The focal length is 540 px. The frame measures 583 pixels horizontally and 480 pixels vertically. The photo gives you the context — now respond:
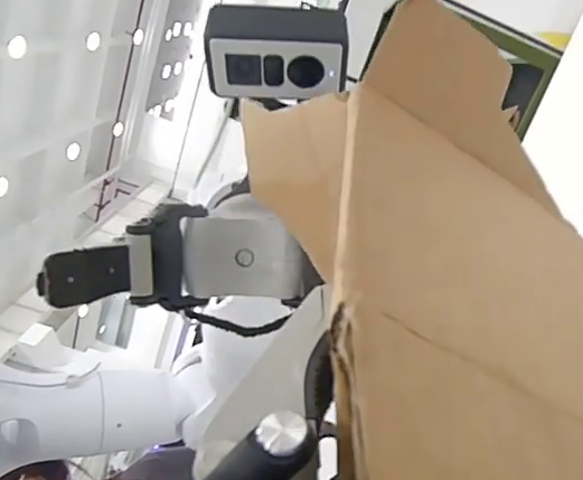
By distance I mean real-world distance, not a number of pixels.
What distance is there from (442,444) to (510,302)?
0.031 metres

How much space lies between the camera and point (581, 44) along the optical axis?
56.2cm

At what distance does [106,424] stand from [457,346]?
0.552 metres

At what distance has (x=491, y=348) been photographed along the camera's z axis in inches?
3.06

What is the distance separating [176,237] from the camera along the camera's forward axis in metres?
0.248

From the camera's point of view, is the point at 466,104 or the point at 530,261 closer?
the point at 530,261

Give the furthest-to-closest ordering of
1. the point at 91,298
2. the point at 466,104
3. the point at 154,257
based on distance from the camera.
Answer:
the point at 154,257, the point at 91,298, the point at 466,104

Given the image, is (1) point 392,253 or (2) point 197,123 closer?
(1) point 392,253

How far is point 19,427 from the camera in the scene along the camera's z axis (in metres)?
0.527

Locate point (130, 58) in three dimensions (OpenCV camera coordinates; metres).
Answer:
(-2.149, -2.376, 7.477)

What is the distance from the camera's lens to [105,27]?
273.61 inches

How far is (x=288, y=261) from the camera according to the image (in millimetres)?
254

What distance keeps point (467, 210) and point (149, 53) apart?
7.847 metres

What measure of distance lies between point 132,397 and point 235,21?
1.410ft

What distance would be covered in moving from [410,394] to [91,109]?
25.294 feet

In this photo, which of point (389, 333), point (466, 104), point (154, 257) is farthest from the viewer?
point (154, 257)

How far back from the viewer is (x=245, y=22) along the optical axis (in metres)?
0.255

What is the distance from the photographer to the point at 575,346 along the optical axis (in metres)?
0.083

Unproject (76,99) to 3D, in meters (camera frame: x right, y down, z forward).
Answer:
(-2.639, -1.705, 6.948)

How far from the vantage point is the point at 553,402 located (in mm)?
74

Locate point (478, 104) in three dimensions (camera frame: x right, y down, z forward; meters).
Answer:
(0.045, -0.033, 0.128)

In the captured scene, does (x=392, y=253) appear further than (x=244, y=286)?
No

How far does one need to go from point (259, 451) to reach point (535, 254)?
0.063 m
